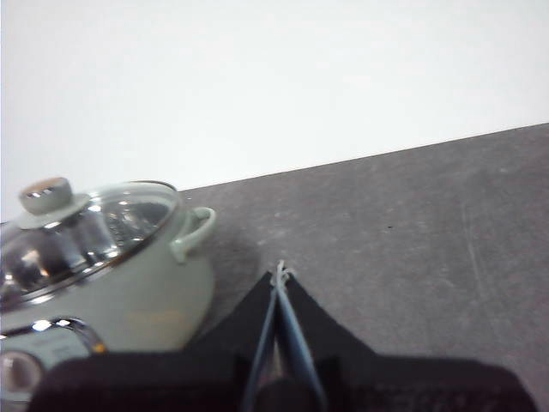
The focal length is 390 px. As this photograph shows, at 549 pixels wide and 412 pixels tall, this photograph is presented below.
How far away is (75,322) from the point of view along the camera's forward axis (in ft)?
1.030

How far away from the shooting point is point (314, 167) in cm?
79.5

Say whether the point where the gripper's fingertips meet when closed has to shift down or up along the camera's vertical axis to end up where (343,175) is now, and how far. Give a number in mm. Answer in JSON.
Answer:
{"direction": "up", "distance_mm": 81}

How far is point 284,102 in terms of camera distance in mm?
740

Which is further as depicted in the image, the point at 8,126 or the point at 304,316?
the point at 8,126

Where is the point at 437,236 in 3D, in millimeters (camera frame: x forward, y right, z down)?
(486, 195, 40)

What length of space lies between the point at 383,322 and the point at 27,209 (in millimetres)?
358

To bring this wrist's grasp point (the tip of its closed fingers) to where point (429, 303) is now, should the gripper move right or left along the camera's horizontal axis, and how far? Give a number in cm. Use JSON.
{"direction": "right", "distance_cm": 14.8}

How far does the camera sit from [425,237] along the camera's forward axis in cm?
49.0

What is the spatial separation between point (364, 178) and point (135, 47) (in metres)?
0.479

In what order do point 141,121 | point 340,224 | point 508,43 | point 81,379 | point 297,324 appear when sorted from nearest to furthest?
point 81,379, point 297,324, point 340,224, point 508,43, point 141,121

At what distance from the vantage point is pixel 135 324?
0.341 metres

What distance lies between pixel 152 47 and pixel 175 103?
105 mm

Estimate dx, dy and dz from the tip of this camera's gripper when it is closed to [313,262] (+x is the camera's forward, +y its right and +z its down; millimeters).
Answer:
(364, 42, 48)

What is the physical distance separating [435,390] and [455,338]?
33.3 cm

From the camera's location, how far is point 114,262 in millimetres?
322

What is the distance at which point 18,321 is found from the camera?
0.994ft

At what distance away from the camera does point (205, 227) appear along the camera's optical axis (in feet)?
1.242

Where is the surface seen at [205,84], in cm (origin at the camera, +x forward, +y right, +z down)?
(73.6, -14.4, -22.8)

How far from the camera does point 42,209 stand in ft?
1.201

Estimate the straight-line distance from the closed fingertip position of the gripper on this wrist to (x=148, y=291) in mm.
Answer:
250

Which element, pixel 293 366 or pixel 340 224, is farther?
pixel 340 224

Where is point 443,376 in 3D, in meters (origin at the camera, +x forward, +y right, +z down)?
(0.055, 0.023, 0.024)

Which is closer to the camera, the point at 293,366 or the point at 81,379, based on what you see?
the point at 81,379

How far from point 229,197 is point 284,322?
65.5cm

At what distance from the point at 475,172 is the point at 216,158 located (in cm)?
48.4

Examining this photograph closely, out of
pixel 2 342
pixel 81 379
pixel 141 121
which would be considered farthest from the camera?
pixel 141 121
